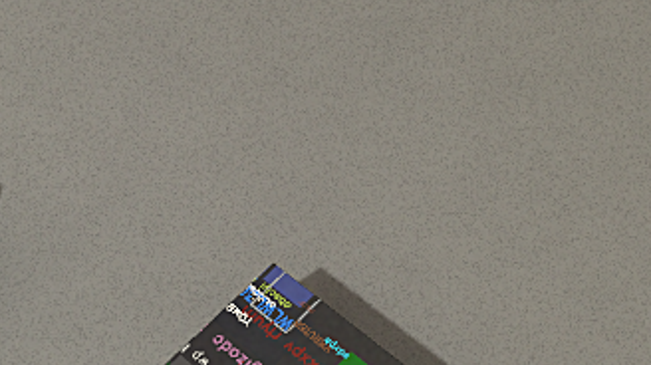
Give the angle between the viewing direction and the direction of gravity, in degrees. 35 deg
